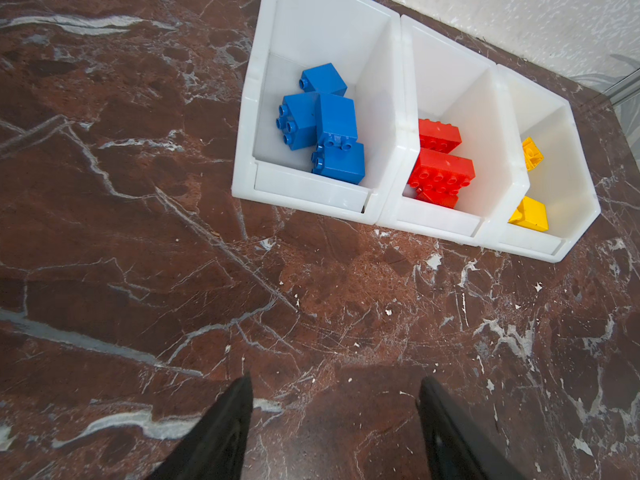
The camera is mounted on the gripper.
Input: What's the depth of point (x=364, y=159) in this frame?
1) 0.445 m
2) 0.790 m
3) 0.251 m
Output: 3)
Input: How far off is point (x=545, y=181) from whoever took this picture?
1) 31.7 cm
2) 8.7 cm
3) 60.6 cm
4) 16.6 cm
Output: 1)
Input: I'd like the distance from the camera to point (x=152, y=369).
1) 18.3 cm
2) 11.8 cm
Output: 1)
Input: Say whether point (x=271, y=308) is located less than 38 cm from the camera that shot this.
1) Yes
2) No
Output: 1)
